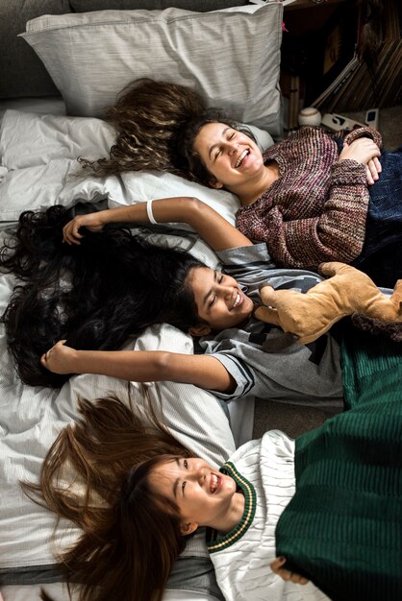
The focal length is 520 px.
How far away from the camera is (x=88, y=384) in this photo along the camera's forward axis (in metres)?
1.29

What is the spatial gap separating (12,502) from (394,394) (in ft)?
2.93

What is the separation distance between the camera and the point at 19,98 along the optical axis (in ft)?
6.43

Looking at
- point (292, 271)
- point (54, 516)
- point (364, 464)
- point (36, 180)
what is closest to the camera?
point (364, 464)

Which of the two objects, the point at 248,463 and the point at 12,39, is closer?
the point at 248,463

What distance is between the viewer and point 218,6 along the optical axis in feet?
5.28

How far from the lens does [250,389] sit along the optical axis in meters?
1.27

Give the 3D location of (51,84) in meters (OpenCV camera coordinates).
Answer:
(-0.54, -0.79, 1.88)

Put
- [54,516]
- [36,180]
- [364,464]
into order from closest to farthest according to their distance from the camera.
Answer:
[364,464] → [54,516] → [36,180]

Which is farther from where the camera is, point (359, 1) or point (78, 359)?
point (359, 1)

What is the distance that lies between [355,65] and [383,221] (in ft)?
2.28

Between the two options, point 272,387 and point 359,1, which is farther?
point 359,1

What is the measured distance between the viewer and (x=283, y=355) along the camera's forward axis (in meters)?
1.26

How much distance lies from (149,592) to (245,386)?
0.49m

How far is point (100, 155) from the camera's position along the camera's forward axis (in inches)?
66.7

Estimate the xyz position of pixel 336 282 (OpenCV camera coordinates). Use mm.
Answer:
(308, -41, 1176)

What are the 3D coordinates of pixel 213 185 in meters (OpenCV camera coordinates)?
(0.04, -0.35, 1.59)

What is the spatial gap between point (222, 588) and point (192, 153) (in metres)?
1.16

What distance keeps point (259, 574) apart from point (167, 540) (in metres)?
0.20

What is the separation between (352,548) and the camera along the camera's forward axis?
847mm

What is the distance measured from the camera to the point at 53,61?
165cm

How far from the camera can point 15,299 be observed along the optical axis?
58.2 inches

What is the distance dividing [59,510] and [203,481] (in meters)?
0.35
